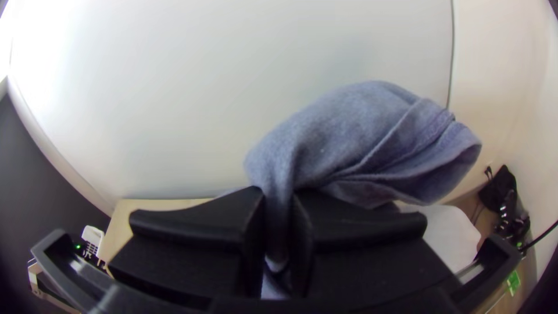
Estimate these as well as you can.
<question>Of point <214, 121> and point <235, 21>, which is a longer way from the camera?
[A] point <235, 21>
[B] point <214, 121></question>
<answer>[B] point <214, 121></answer>
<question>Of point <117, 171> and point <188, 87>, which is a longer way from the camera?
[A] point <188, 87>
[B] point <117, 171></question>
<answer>[B] point <117, 171></answer>
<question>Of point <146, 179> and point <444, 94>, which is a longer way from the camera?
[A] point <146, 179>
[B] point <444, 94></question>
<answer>[A] point <146, 179></answer>
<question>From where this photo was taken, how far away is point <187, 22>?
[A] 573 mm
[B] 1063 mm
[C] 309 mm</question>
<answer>[C] 309 mm</answer>
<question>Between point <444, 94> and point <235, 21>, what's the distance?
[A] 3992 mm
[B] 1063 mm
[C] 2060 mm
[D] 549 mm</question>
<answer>[D] 549 mm</answer>
